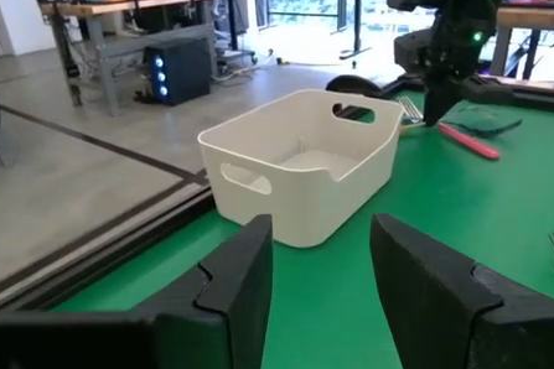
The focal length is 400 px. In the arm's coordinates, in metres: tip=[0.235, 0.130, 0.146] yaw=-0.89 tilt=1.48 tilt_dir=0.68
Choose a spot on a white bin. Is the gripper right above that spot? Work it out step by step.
White bin: pixel (320, 183)
Spot straight below the gripper: below the picture
Gap right in the picture ≈ 0.017 m
Gap up in the picture ≈ 0.192 m
Picture right, in the arm's axes = (cos(yaw), sin(yaw)) = (cos(-0.89), sin(-0.89)) = (0.629, -0.777)
Picture up, in the arm's axes = (-sin(yaw), cos(yaw)) = (0.777, 0.629)
Move = gap right * picture right + gap up * picture up = 0.017 * (0.629, -0.777) + 0.192 * (0.777, 0.629) = (0.160, 0.108) m
Target = tip + move = (0.235, 0.130) + (0.160, 0.108) = (0.395, 0.238) m
Length of the move = sqrt(0.160^2 + 0.108^2) = 0.193 m
Lined up (within 0.02 m)? 0.193 >= 0.02, so no
